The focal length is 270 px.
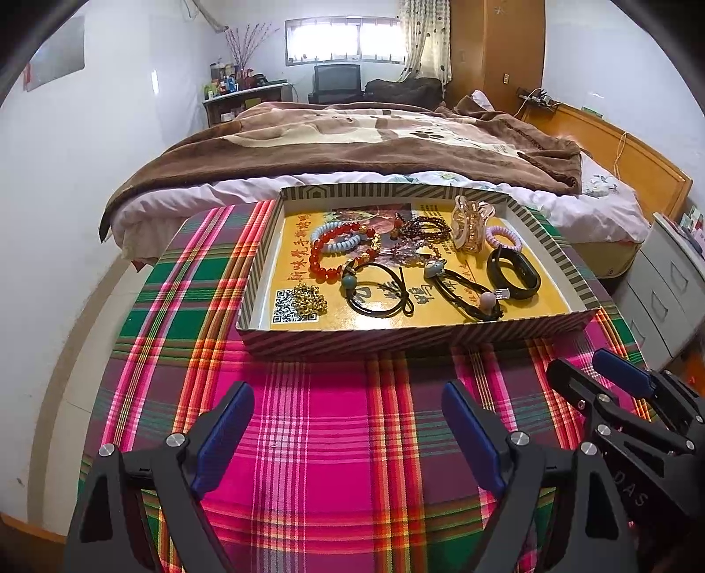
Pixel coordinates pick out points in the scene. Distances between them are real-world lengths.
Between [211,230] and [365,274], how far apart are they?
8.92 inches

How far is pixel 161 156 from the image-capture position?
544mm

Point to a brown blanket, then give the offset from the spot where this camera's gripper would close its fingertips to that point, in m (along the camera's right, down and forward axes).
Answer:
(352, 141), offset (0.010, -0.559, 0.603)

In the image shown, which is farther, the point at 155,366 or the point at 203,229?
the point at 203,229

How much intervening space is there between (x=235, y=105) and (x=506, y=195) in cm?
254.1

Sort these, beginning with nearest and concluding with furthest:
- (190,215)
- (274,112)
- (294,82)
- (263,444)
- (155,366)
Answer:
(263,444) < (155,366) < (190,215) < (274,112) < (294,82)

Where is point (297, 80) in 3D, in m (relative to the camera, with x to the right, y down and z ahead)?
(-0.495, -2.155, 1.855)

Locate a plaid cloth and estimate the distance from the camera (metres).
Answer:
(308, 440), 0.155 metres

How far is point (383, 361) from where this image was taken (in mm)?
194

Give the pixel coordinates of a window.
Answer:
(344,42)

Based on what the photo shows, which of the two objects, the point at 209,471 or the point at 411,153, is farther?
the point at 411,153

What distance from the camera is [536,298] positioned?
23.2 cm

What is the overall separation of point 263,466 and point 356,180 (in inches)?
20.86

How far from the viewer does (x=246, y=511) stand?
0.12m

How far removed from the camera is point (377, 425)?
16.2cm

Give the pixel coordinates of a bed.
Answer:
[607,206]

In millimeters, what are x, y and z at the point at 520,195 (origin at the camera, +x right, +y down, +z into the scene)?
(435, -289, 545)

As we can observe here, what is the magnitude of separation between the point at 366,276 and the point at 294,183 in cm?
39.5

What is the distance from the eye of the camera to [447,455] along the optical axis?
146 millimetres

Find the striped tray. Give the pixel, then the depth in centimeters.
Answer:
(409, 337), 17.9 centimeters

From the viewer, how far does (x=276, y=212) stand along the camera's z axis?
292 millimetres

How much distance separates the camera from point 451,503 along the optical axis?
12.4cm
